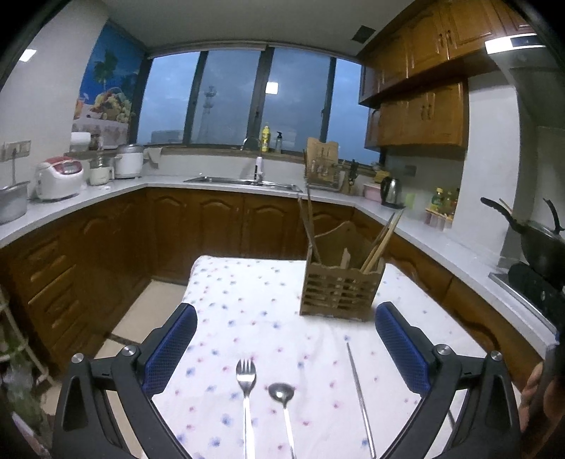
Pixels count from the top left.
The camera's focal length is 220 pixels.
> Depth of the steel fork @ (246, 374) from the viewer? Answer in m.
Maybe 0.284 m.
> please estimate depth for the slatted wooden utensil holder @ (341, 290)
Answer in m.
About 0.429 m.
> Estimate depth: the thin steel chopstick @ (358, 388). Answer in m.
It's 0.274 m away.
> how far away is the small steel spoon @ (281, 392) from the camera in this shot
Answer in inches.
Its depth is about 10.3 in.
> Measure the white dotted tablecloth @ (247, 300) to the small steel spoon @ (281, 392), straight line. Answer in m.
Around 0.243 m, point to point.
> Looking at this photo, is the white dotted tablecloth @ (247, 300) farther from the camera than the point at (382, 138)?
No
